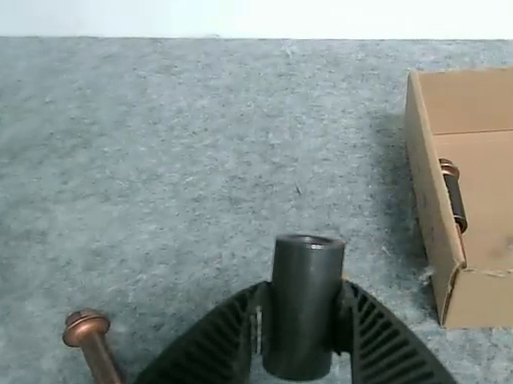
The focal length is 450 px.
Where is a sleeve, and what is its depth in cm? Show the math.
Location: (305, 304)
Edge pixels: (292, 380), (309, 234)
Size in the image = √((309 − 292)² + (380 − 234)²) = 147 px
Real size ≈ 3.7 cm
Depth = focal length × real size / size in the image = 450 × 3.7 / 147 = 11.3 cm
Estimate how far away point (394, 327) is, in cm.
10.3
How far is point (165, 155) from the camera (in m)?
0.321
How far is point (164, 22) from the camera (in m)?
0.450
